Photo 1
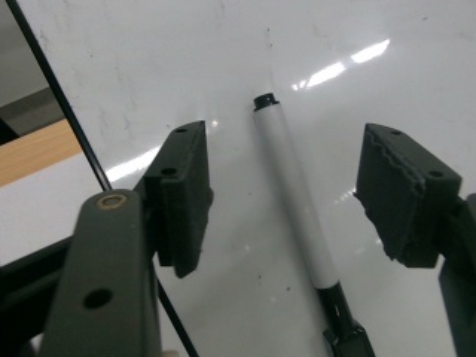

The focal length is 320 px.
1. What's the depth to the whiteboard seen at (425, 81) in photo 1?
Approximately 13.1 cm
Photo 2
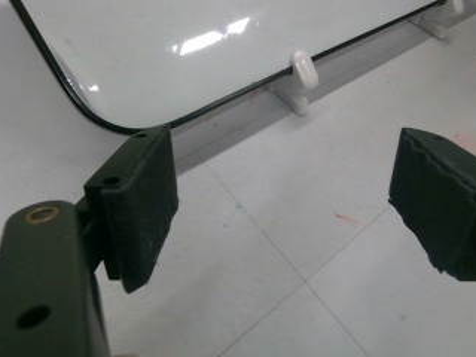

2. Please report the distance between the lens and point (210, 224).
Approximately 16.3 cm
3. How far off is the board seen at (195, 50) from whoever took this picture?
Approximately 16.1 cm
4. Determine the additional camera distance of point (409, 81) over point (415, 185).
Approximately 14.2 cm
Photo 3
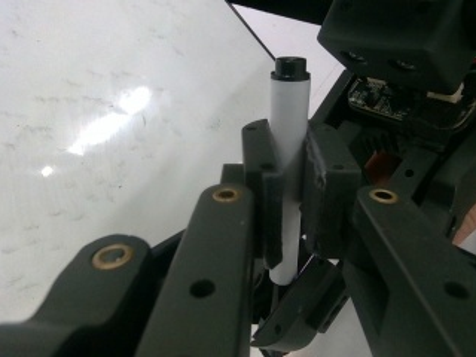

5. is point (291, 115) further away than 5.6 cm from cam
Yes
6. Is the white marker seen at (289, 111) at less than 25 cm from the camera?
Yes
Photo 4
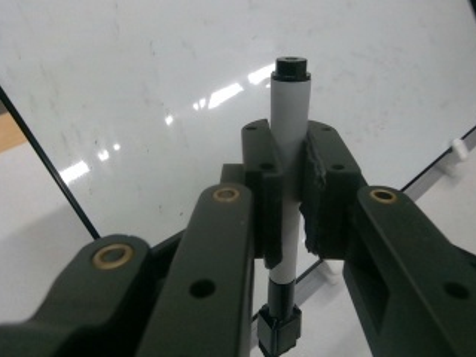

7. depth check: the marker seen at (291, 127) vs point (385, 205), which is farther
The marker seen at (291, 127)
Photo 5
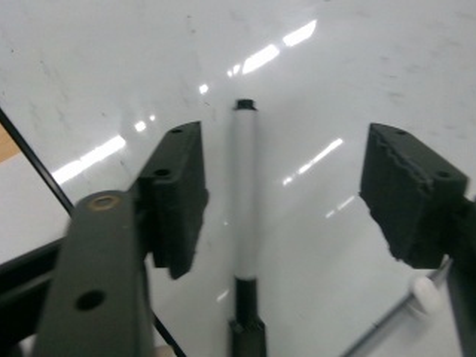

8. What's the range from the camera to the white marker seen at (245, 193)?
Approximately 14.6 cm
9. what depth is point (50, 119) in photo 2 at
Approximately 19.4 cm
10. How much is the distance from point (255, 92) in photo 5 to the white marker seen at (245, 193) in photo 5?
Approximately 4.6 cm
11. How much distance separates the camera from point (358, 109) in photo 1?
Approximately 12.9 cm
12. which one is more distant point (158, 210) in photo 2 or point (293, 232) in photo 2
Point (293, 232) in photo 2
